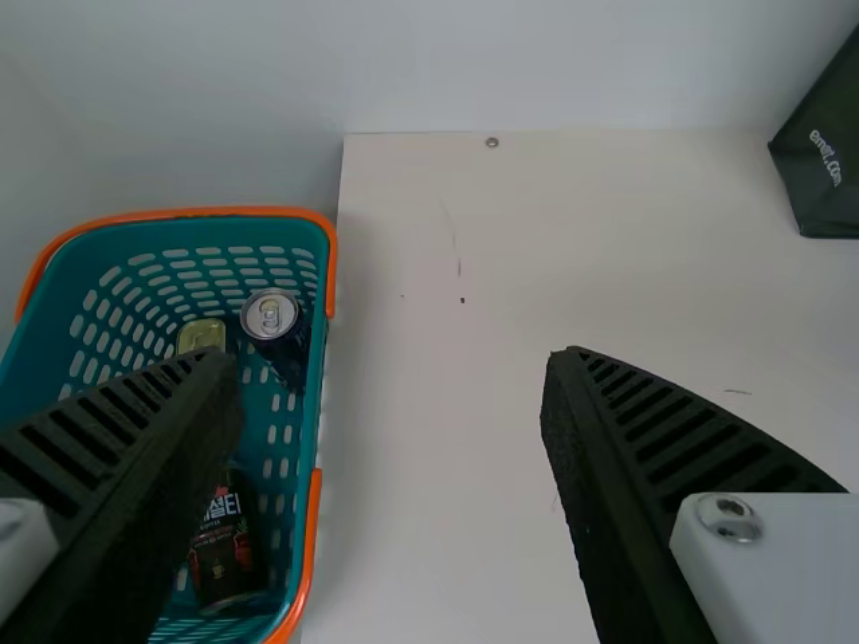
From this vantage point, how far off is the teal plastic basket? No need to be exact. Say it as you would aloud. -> fifty-three centimetres
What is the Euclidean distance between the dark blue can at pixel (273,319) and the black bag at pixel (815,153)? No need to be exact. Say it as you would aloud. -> fifty-five centimetres
